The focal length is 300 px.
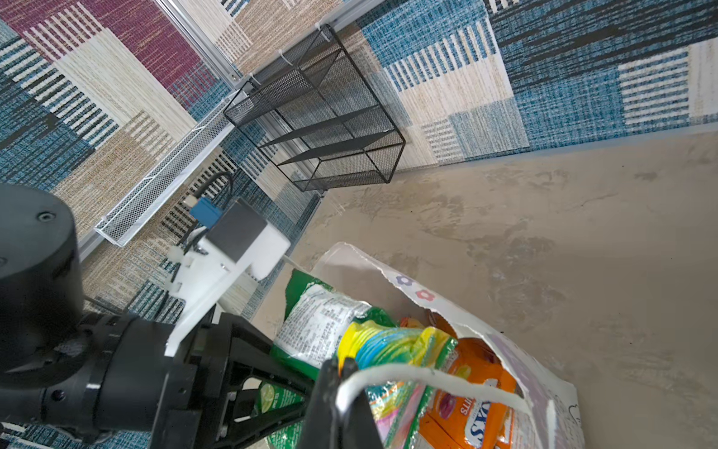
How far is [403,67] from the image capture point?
61.4cm

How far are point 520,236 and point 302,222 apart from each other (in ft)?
2.216

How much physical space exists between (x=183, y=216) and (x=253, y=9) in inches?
19.31

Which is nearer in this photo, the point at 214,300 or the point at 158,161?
the point at 214,300

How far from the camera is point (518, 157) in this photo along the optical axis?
0.619 metres

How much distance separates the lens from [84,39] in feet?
1.942

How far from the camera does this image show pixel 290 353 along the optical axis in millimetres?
223

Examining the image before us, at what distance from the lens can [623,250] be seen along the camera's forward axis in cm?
42.3

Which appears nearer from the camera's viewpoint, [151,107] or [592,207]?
[592,207]

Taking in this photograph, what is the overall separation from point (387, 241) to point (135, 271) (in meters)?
0.582

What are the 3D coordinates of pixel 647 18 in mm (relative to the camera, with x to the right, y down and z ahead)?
(383, -259, 421)

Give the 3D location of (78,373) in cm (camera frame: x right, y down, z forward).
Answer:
(-15.3, 7.6, 16.0)

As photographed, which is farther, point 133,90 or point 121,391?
point 133,90

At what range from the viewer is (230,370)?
0.185 meters

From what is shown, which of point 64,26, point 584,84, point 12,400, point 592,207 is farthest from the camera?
point 64,26

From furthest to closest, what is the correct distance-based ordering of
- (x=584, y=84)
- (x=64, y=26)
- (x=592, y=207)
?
(x=64, y=26) > (x=584, y=84) > (x=592, y=207)

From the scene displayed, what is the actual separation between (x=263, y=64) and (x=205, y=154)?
0.806ft

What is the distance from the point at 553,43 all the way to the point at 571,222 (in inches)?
10.29

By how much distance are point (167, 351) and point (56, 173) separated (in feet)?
2.189

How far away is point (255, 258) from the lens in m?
0.189

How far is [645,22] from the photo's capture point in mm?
426

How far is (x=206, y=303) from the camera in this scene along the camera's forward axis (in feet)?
0.585

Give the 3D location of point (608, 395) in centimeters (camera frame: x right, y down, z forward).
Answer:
(26.0, 16.7, 35.2)
